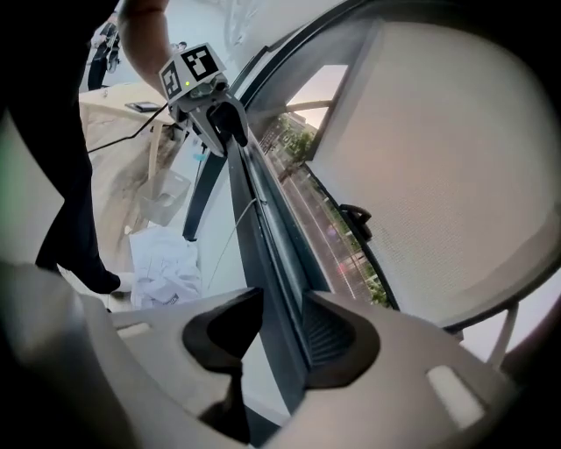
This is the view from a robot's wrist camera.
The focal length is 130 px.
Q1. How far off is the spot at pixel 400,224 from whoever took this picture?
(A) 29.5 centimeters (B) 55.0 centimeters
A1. A

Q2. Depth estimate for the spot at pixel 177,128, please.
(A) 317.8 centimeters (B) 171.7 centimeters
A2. B

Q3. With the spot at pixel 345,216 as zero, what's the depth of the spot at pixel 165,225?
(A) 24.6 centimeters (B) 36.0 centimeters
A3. B

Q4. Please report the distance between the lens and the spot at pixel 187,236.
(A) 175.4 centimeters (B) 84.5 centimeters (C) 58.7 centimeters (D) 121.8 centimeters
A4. B

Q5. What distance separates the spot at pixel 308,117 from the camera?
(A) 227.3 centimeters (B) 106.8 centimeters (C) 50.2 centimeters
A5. C

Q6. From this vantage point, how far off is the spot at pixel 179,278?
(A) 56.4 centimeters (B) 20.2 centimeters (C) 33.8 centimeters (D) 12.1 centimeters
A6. A

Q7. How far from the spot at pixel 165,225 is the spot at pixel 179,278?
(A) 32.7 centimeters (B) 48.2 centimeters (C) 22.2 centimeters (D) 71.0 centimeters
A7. B

